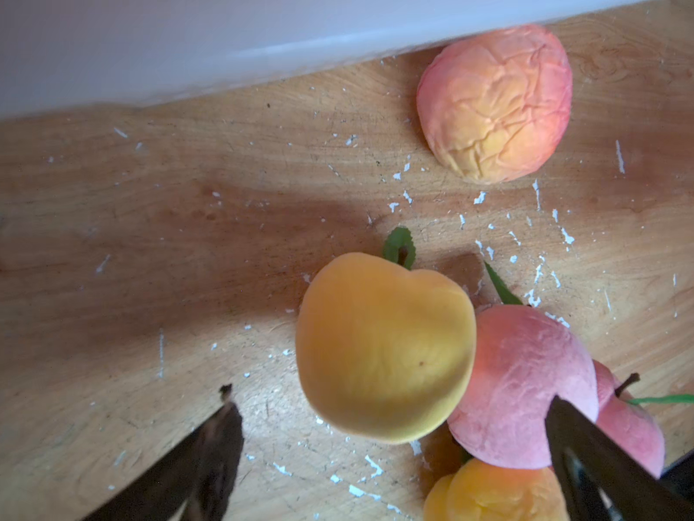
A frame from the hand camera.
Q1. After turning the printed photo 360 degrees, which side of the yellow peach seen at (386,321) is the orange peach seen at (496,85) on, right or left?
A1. Right

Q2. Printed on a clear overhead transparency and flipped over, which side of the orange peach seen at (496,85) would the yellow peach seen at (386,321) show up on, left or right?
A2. Right

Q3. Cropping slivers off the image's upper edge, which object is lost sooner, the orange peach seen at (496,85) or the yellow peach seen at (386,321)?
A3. The orange peach

